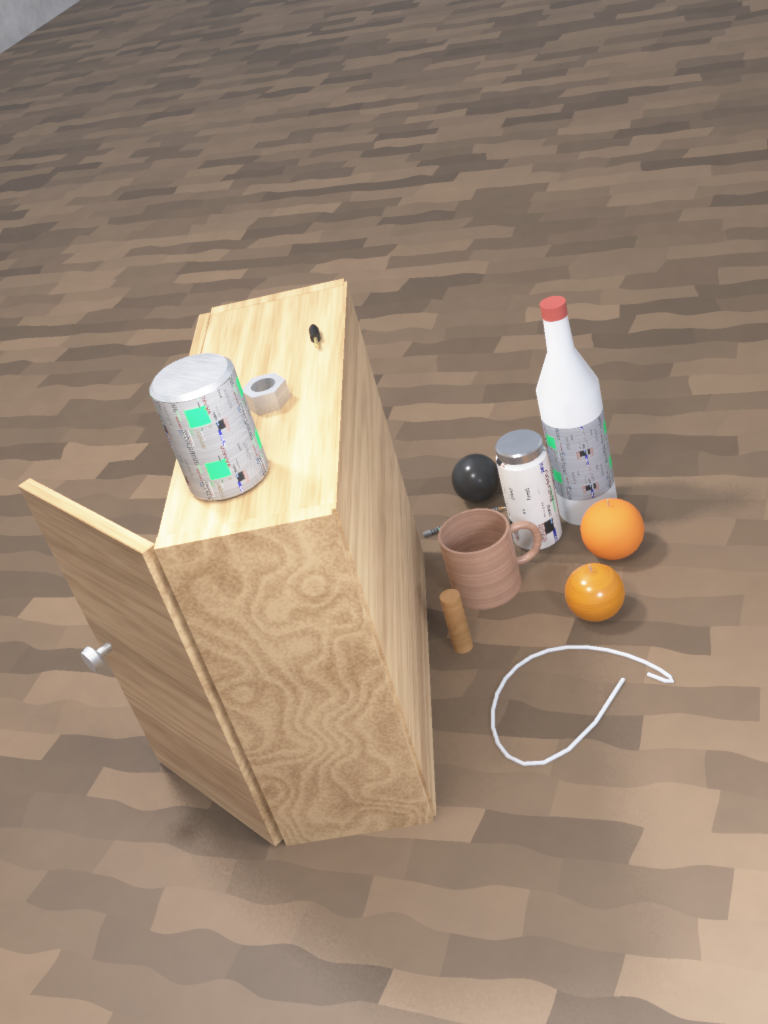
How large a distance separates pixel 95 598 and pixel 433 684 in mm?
406

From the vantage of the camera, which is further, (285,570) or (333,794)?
(333,794)

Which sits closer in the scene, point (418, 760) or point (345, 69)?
point (418, 760)

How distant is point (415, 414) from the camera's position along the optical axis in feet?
6.138

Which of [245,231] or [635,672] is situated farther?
[245,231]

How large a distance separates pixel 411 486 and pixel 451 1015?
0.807m

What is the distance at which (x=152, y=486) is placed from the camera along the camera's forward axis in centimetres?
188.6

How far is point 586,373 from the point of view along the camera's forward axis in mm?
1455

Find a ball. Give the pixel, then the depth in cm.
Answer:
[475,478], 160.8 cm

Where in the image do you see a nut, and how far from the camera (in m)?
(266,393), 1.159 m

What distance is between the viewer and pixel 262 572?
1.048 metres

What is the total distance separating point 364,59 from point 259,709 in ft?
8.849

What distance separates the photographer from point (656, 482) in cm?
159.7

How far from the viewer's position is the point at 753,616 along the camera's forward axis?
4.478 feet

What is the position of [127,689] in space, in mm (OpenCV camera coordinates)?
(-276, 191, 1319)

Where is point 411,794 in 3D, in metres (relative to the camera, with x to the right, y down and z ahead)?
(0.027, 0.280, 1.217)

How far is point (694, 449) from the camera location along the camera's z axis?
64.35 inches

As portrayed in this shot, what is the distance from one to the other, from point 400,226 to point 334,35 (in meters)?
1.528

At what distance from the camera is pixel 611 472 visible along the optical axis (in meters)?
1.541
